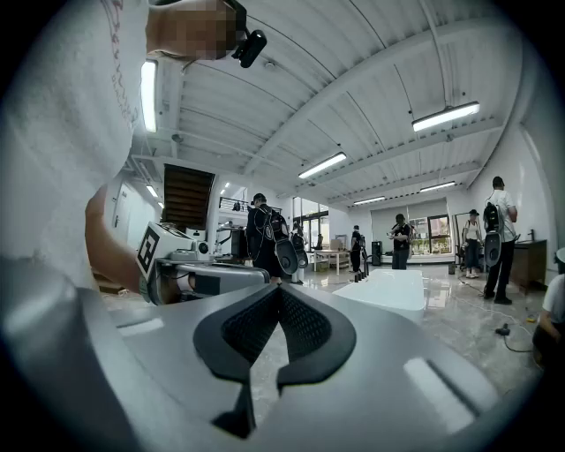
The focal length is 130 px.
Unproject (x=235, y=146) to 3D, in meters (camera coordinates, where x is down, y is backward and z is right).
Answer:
(-1.553, -2.415, -0.945)

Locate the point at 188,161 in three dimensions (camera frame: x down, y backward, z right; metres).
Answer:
(-1.367, -2.421, -2.043)

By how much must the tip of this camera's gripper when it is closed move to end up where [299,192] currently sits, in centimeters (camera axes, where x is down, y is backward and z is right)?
(-108.8, -418.0, 58.8)

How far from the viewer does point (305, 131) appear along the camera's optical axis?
6.592 feet

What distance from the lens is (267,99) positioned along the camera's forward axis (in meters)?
1.43

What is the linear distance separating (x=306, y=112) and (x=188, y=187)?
137.46 inches

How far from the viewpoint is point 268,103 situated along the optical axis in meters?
1.50

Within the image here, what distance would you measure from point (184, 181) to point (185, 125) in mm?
1900

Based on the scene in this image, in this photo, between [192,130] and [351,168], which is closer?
[192,130]

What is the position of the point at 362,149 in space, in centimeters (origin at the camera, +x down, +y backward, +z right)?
(-151.2, -228.8, 164.3)

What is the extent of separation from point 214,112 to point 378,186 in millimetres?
4852

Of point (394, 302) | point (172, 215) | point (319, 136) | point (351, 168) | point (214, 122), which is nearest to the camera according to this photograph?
point (394, 302)

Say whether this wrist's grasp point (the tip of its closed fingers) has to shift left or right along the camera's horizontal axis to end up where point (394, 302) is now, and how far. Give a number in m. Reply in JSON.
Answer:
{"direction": "right", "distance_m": 0.835}

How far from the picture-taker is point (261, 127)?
194.7cm

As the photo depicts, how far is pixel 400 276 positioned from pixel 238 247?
2371 millimetres

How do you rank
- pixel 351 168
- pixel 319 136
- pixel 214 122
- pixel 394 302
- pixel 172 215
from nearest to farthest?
pixel 394 302
pixel 214 122
pixel 319 136
pixel 351 168
pixel 172 215

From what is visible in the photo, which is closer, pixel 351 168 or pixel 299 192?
pixel 351 168

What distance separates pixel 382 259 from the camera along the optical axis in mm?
4873

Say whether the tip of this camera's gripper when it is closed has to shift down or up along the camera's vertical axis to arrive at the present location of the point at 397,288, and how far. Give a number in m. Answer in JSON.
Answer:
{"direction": "down", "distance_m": 0.577}

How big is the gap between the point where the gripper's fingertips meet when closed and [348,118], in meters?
2.50

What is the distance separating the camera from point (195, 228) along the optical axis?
3.21 metres

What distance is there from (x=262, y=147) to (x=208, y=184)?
2.11 meters

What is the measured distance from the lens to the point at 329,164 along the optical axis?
2405 mm

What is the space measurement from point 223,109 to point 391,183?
15.659ft

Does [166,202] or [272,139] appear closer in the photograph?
[272,139]

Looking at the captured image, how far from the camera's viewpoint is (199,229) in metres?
3.26

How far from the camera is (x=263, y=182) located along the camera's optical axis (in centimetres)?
362.3
